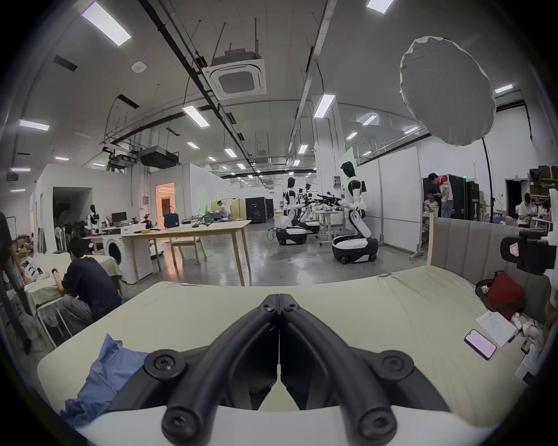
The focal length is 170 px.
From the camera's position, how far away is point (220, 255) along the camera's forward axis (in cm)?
327.8

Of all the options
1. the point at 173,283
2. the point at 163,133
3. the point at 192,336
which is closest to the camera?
the point at 192,336

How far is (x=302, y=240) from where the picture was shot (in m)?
3.763

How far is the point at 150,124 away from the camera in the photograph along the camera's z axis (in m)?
3.281

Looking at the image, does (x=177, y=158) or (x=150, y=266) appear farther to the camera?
(x=177, y=158)

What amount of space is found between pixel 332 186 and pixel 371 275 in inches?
171.43

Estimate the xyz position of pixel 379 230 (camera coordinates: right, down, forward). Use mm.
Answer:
(2094, 150, 3053)

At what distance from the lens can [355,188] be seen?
214.3 cm

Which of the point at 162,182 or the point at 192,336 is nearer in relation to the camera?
the point at 192,336

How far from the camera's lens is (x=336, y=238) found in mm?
2588

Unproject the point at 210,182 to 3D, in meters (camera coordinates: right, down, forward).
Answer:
(-3.393, -2.054, 7.587)

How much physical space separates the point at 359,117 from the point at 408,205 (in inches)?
242.48

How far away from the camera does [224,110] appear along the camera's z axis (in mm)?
5627

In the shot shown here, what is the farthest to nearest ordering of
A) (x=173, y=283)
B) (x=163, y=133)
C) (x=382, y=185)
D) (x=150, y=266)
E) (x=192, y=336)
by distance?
(x=163, y=133), (x=382, y=185), (x=150, y=266), (x=173, y=283), (x=192, y=336)

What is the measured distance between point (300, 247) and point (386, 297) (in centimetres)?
285.8

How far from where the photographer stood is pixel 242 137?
8104 mm

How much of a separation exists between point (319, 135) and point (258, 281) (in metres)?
5.582

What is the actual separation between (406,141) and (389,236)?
6.863 m

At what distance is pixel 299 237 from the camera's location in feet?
12.108

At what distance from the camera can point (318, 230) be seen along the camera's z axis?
4837 millimetres

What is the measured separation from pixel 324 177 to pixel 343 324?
5.713 meters

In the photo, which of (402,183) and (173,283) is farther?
(402,183)

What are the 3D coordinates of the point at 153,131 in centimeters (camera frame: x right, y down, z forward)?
(-572.1, -423.6, 533.1)
